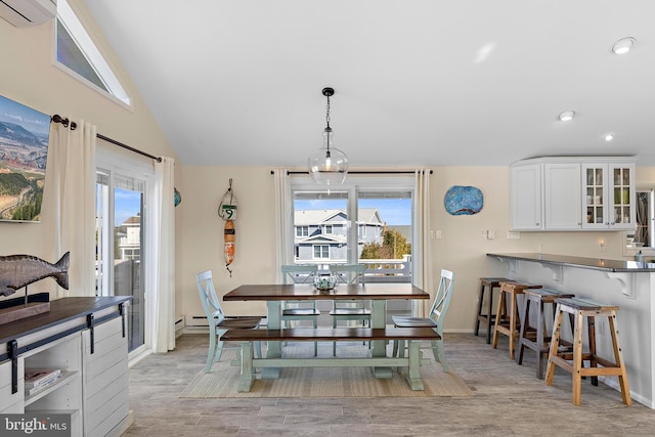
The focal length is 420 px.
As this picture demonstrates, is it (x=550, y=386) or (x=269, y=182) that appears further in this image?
(x=269, y=182)

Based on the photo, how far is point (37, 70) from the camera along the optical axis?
2797 millimetres

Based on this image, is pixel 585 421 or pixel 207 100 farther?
pixel 207 100

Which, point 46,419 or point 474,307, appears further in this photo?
point 474,307

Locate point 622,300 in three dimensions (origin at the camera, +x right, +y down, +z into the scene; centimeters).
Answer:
(241, 67, 341)

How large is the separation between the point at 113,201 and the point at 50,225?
1098 mm

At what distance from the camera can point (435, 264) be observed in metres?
5.51

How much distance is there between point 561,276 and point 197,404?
12.0 feet

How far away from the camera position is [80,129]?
10.2 ft

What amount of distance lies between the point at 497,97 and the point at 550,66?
552mm

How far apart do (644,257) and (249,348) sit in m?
5.35

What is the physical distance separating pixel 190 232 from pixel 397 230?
274 cm

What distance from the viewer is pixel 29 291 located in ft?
8.85

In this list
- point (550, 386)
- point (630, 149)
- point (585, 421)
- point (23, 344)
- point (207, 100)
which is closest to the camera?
point (23, 344)

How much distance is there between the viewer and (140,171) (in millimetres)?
4316

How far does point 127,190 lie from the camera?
420cm

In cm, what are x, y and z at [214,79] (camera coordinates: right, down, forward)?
(-107, -132, 396)

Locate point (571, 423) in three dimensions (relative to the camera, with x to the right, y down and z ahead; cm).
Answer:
(167, 140, 285)

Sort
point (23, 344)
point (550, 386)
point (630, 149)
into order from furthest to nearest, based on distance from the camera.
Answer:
point (630, 149) → point (550, 386) → point (23, 344)

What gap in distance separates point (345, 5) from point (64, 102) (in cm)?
221

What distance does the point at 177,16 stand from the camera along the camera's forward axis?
330 cm

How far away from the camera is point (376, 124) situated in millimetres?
4641

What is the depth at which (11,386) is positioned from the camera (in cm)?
183
